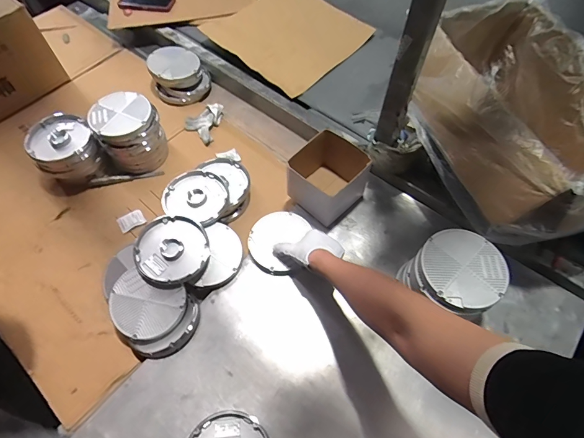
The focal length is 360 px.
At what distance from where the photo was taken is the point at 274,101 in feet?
3.293

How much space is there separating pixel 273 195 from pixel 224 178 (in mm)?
159

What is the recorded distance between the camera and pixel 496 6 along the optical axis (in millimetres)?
863

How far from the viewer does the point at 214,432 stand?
58.0 centimetres

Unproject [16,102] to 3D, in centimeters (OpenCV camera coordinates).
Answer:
(-80.5, -34.1, 104.1)

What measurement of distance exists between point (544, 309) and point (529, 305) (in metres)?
0.032

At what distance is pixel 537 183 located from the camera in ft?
1.926

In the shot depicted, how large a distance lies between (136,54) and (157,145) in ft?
1.636

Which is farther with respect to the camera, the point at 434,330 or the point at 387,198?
the point at 387,198

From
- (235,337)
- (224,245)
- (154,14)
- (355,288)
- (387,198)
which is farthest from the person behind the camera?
(154,14)

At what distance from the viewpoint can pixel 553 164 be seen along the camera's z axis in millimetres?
585

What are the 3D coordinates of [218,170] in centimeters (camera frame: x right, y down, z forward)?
(-17.6, -11.5, 85.3)

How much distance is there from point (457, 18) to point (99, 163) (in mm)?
930

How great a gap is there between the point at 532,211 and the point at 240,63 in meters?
0.853

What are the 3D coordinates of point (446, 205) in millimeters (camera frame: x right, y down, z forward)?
(356, -31, 819)

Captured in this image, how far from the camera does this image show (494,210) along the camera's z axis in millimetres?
650

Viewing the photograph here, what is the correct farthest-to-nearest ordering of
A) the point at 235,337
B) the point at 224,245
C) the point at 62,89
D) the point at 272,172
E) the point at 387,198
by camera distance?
the point at 62,89, the point at 272,172, the point at 387,198, the point at 224,245, the point at 235,337

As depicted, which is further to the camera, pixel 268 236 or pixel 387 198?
pixel 387 198

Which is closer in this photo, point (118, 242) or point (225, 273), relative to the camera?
point (225, 273)

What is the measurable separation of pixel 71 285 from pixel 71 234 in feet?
0.446

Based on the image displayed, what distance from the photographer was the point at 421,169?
2.572ft

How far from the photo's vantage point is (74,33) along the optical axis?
4.202 ft

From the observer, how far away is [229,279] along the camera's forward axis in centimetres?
72.9
